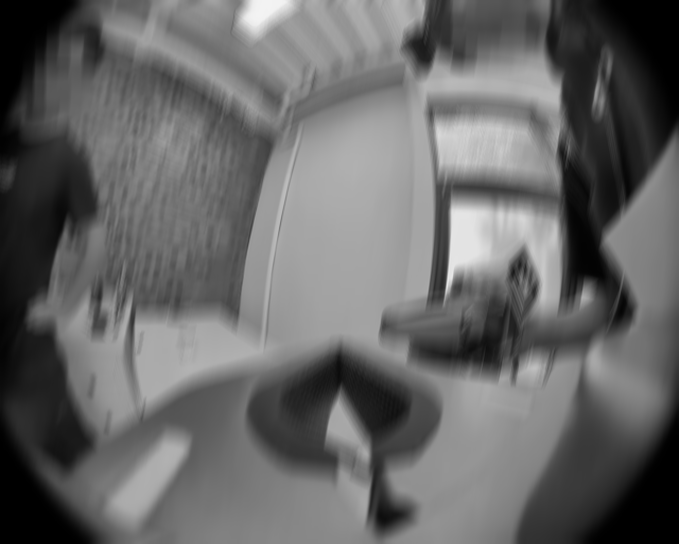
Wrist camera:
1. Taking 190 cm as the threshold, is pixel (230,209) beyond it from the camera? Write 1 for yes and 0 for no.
0
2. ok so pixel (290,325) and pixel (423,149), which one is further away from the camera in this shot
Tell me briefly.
Pixel (290,325), I'd say.
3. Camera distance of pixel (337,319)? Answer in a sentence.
It's roughly 81.6 cm from the lens.
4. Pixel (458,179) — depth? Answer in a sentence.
I'd estimate 74.0 cm.
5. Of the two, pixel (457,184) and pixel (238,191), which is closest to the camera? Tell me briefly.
Pixel (457,184), by the look of it.
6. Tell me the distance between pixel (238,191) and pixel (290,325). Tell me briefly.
Somewhere around 116.1 cm.
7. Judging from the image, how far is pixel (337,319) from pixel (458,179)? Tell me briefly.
About 106.5 cm apart.
